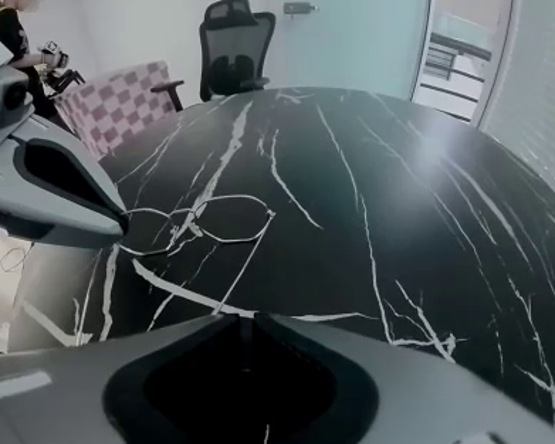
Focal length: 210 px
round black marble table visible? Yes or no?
yes

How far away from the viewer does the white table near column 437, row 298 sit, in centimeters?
not in frame

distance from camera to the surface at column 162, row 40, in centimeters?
127 centimetres

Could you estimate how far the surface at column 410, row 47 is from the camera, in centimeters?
105 centimetres

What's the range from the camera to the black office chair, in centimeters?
105 centimetres

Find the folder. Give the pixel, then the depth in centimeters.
no folder visible

